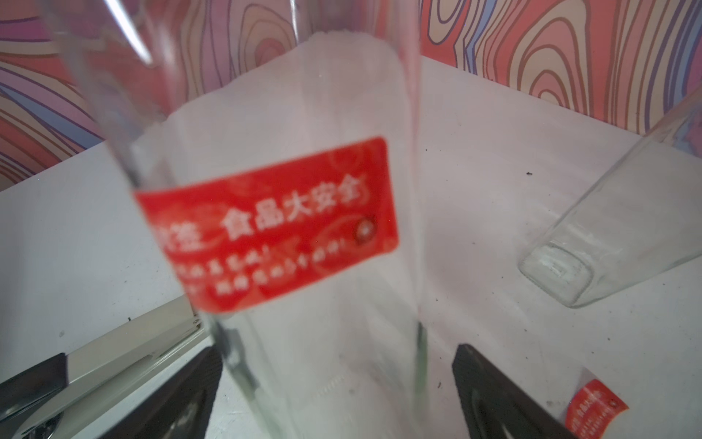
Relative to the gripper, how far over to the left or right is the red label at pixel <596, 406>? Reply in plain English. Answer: In the left-right direction, the red label at pixel <596, 406> is displaced from the claw by 18.2 cm to the right.
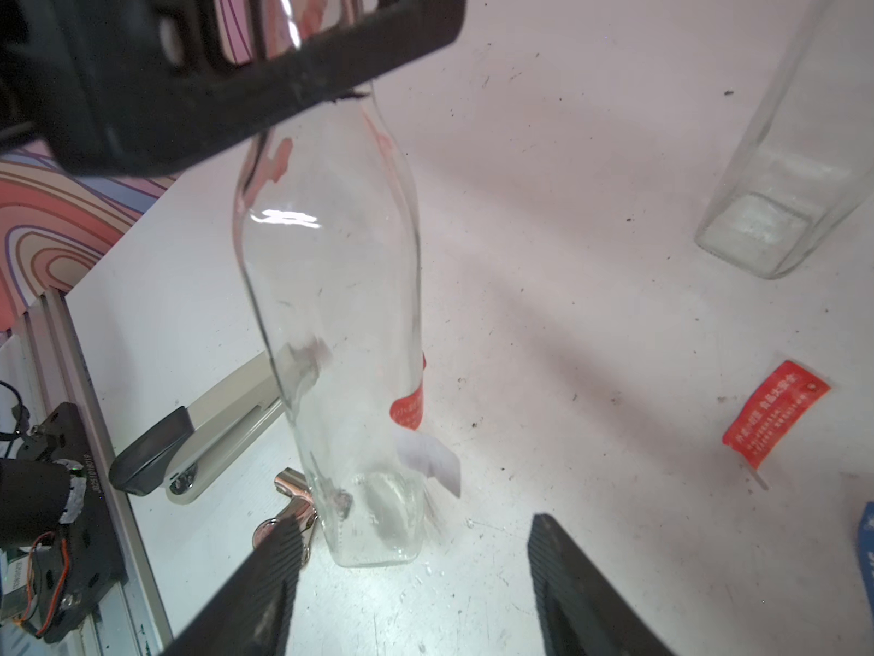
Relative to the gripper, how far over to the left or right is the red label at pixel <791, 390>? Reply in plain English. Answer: In the left-right direction, the red label at pixel <791, 390> is displaced from the claw by 20.0 cm to the right.
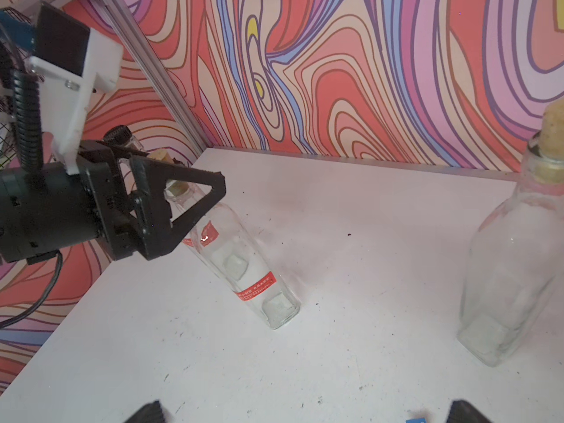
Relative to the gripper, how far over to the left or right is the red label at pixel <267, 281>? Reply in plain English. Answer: In the left-right direction, the red label at pixel <267, 281> is displaced from the claw by 5.3 cm to the left.
